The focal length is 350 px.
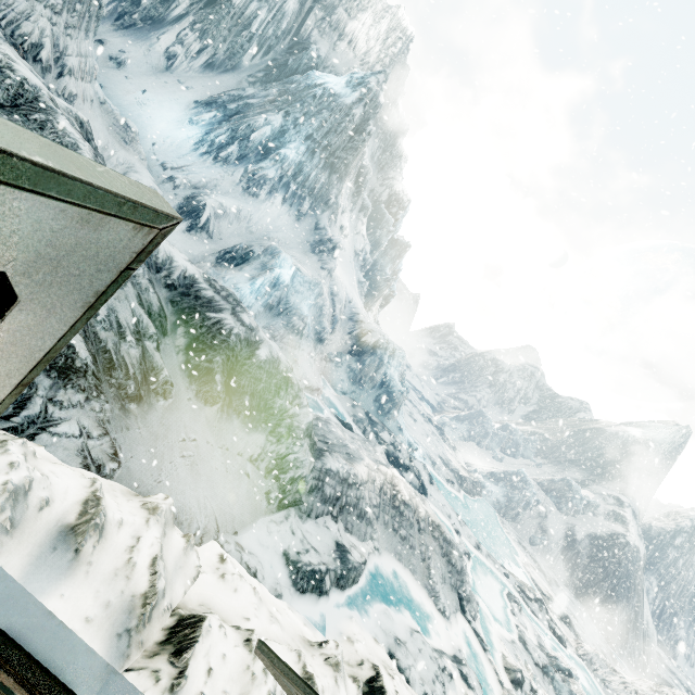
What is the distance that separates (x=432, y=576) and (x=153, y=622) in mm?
13143

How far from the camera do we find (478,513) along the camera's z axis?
36.4 meters

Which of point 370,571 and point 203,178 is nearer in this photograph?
point 370,571

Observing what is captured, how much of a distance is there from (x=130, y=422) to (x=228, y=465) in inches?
115

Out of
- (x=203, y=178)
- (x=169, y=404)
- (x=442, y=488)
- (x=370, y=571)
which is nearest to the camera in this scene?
(x=169, y=404)

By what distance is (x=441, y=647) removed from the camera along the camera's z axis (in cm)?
1245

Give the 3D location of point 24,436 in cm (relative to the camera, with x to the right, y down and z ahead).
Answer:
(-541, 148, 582)

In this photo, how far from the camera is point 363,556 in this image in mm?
12383

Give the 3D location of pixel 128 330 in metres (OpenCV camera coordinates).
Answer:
(-5.20, -0.40, 8.26)

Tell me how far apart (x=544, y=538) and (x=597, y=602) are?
8.53 meters

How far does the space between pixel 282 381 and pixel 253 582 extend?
6348 millimetres

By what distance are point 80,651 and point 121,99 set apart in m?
29.1

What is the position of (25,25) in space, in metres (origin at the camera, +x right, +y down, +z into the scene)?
(-12.25, -12.25, 13.22)

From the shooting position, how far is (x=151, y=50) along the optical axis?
80.0 ft

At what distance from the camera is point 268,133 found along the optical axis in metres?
24.9

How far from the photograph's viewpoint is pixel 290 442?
11.9 metres

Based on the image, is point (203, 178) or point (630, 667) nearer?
point (203, 178)

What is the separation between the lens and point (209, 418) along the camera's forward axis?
9.89 meters

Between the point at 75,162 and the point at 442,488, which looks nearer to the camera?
the point at 75,162

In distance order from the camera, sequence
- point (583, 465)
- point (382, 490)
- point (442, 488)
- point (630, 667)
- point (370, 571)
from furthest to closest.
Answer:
point (583, 465) > point (630, 667) > point (442, 488) > point (382, 490) > point (370, 571)

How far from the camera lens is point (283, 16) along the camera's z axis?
28.6m

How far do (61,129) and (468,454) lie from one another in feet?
188

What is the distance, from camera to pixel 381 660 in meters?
9.24
